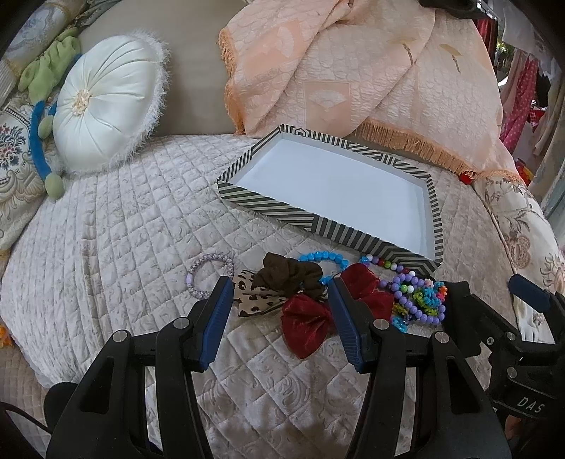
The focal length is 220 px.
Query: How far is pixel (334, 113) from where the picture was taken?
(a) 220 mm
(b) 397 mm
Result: b
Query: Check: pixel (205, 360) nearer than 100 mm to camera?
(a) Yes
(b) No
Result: a
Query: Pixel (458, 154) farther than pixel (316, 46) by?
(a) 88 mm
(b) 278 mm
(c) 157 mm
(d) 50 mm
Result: a
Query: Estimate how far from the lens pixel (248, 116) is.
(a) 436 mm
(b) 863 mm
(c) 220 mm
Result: a
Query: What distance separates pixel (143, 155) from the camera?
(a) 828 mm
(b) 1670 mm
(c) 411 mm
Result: c
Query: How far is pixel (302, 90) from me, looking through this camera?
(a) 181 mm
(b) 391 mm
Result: b
